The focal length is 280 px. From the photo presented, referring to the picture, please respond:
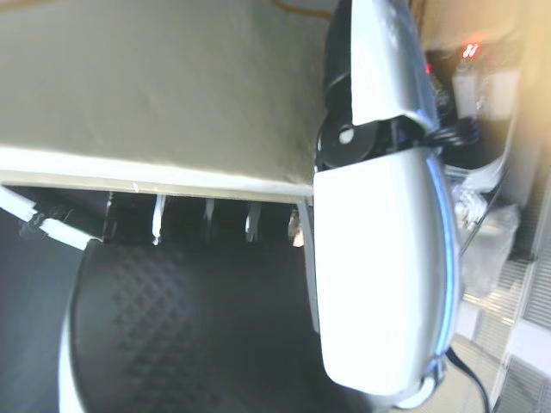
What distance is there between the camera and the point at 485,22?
412 millimetres
